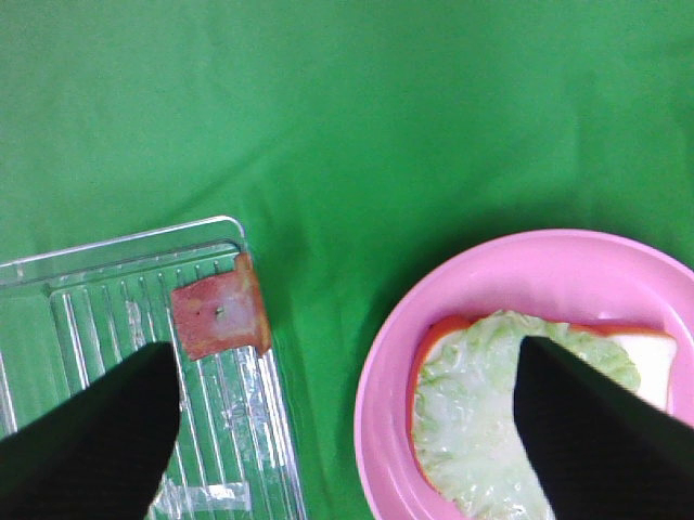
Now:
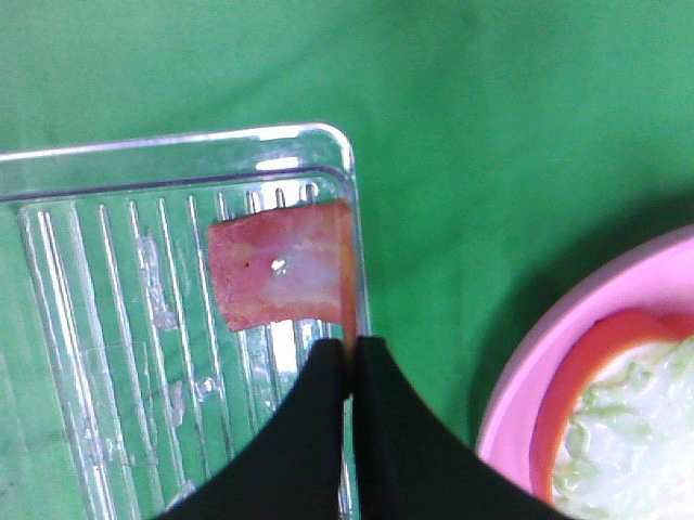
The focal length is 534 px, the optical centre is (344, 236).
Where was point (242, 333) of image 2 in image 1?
[199, 361]
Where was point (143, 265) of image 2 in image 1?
[131, 322]
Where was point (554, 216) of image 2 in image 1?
[393, 259]
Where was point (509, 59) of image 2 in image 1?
[348, 167]
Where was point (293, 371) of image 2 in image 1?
[236, 386]
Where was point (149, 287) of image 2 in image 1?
[135, 337]
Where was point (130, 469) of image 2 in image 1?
hidden
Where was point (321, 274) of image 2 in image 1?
[247, 314]
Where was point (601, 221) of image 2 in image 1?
[423, 259]
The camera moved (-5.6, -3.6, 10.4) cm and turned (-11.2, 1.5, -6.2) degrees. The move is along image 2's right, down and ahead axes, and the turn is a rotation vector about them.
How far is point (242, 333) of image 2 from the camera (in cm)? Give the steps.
Same point in image 1: (199, 361)
Lens distortion: small
Corrected for the turn = (199, 361) rotated by (11.2, -1.5, 6.2) degrees = (181, 238)
Disparity in y = 238 - 333 = -95 px
Pixels from centre = 238 - 236 = 2 px
Depth = (focal length * move down - pixels from centre * move ahead) / disparity = (534 * (-3.6) - 2 * 10.4) / (-95) = (-1922.4 - 20.8) / (-95) = -1943.2 / (-95) = 20.5 cm
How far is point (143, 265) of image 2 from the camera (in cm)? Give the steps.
Same point in image 1: (131, 322)
Lens distortion: small
Corrected for the turn = (131, 322) rotated by (11.2, -1.5, 6.2) degrees = (114, 193)
Disparity in y = 193 - 265 = -72 px
Pixels from centre = 193 - 236 = -43 px
Depth = (focal length * move down - pixels from centre * move ahead) / disparity = (534 * (-3.6) - (-43) * 10.4) / (-72) = (-1922.4 - (-447.2)) / (-72) = -1475.2 / (-72) = 20.5 cm
